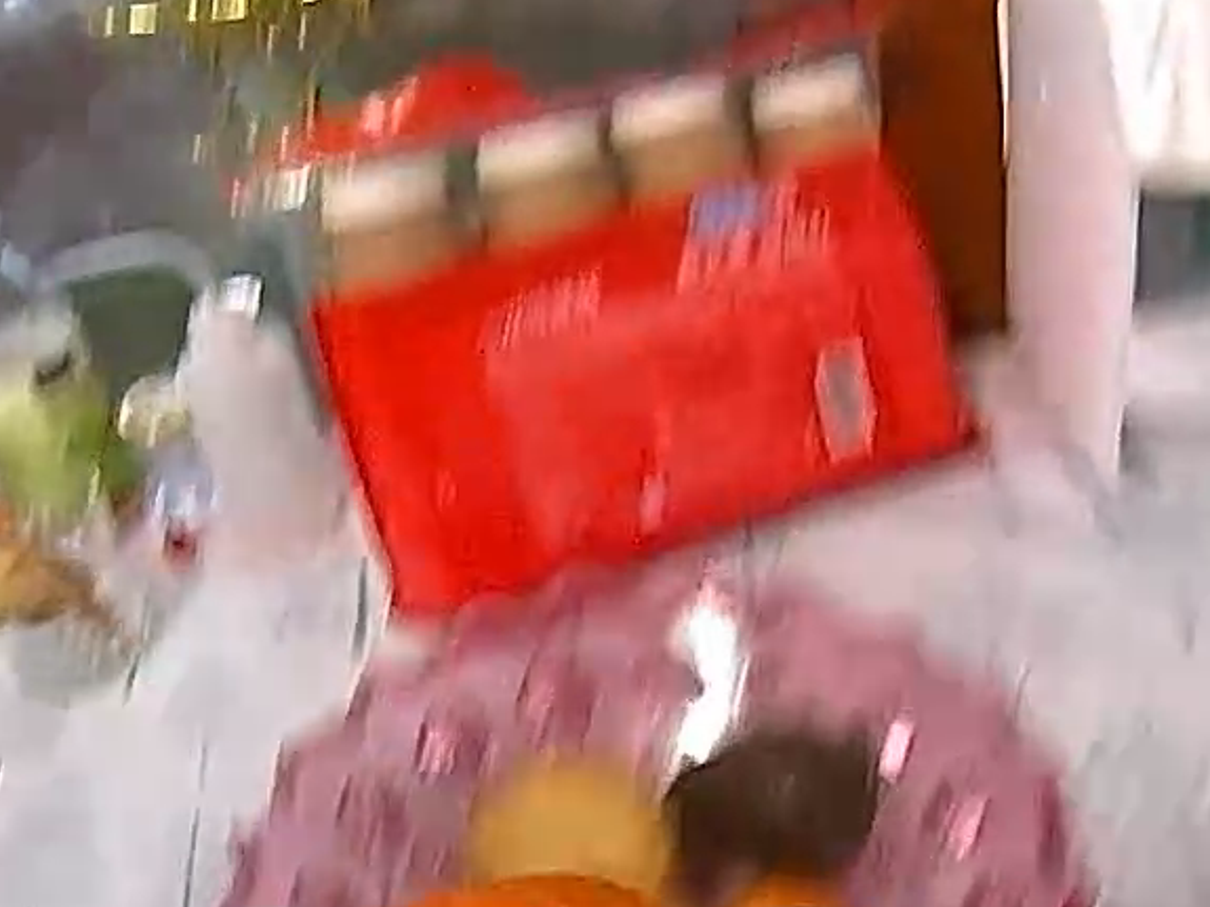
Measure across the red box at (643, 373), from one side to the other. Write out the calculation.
True size ≈ 20.2 cm
Edge pixels: (560, 105), (696, 543)
Size in pixels = sqrt((696 - 560)^2 + (543 - 105)^2) = 459 px
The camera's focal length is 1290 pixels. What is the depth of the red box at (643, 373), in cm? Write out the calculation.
Distance = focal length * true size / size in pixels = 1290 * 20.2 / 459 = 56.8 cm
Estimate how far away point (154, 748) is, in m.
0.567
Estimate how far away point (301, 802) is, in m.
0.445
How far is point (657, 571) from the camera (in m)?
0.592
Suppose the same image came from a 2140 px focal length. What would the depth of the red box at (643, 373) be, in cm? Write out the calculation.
Distance = focal length * true size / size in pixels = 2140 * 20.2 / 459 = 94.2 cm
